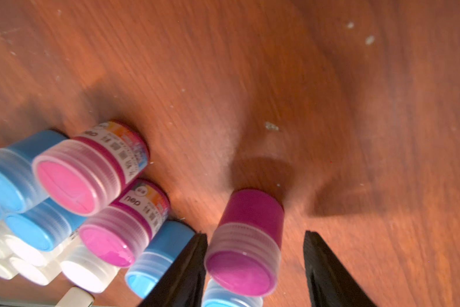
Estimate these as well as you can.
What vertical offset, in the gripper frame, lies between the magenta paint can at <85, 170> and the gripper's approach axis? [centimeters]
Answer: up by 3.9 cm
What vertical offset, in the gripper frame, lies between the blue can at <145, 273> and the gripper's approach axis? [centimeters]
Answer: down by 2.5 cm
side-to-side offset of the blue can at <145, 273> from fingertips
[centimeters]
Answer: left by 6.4 cm
From the wrist camera view, is the magenta paint can at <85, 170> on the gripper's left side? Answer yes or no.
Answer: yes
